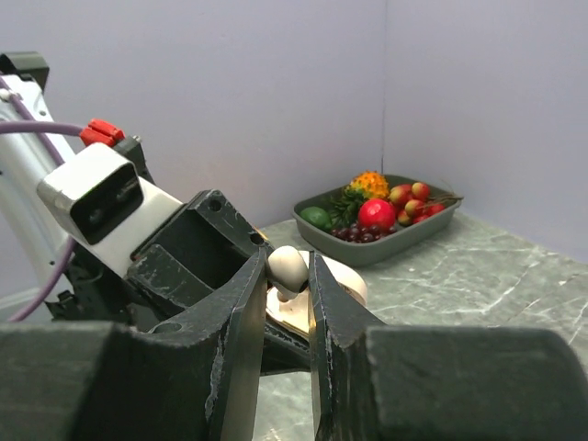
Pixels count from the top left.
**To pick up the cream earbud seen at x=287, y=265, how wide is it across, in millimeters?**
14

